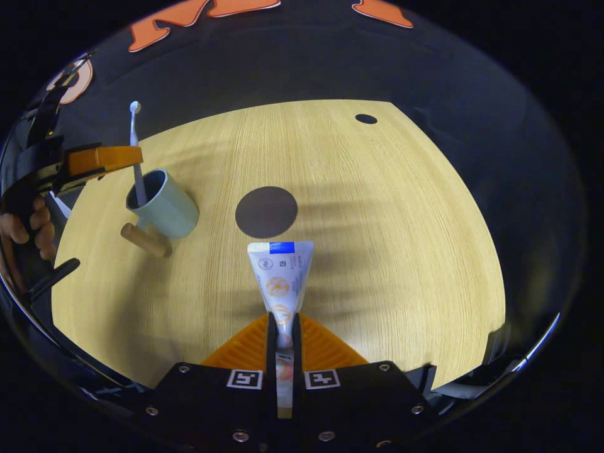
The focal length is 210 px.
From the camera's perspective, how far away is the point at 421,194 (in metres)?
0.282

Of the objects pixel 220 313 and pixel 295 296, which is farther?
pixel 220 313

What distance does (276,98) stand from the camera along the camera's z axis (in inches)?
17.45

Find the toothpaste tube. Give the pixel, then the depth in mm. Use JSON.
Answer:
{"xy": [280, 276], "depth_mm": 132}

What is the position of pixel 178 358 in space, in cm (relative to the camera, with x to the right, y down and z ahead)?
(-15.8, 19.9, 17.5)

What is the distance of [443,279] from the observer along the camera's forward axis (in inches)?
8.37

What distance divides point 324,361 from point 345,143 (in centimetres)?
38.1

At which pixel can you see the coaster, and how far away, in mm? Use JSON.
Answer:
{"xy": [266, 212], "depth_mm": 281}

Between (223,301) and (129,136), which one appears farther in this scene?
(129,136)

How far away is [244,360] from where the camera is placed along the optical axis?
7.6 centimetres

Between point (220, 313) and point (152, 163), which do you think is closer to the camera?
point (220, 313)

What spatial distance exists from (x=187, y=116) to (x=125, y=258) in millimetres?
474

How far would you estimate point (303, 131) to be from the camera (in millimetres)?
381

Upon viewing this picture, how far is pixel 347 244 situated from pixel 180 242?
239mm

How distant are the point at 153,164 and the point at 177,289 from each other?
372mm

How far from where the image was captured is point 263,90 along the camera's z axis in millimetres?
408

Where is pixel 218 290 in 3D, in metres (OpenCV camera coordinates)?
(-0.104, 0.092, 0.226)

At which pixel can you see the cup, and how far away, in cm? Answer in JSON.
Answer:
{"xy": [162, 204], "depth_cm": 20.5}

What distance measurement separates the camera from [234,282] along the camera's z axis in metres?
0.231

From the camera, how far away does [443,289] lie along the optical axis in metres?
0.206
